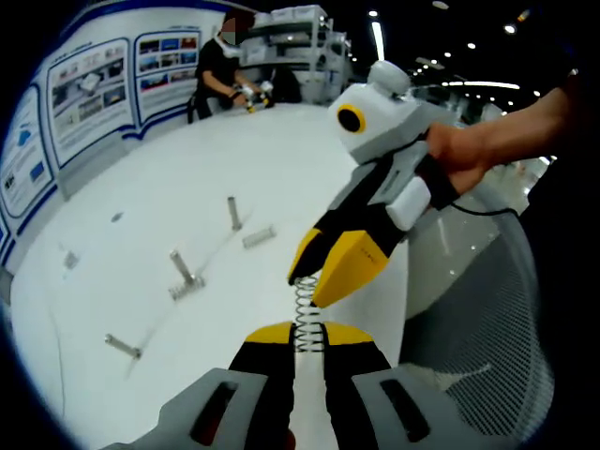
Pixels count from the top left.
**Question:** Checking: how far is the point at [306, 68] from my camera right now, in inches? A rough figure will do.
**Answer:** 91 in.

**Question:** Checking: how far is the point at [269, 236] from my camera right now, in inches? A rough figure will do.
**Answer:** 12 in.

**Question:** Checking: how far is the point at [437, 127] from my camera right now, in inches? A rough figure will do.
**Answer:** 5 in.

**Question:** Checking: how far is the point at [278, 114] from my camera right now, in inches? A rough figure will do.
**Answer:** 41 in.

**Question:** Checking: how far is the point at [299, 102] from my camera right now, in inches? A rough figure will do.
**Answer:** 76 in.

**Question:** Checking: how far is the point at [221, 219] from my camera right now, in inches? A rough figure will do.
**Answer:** 13 in.

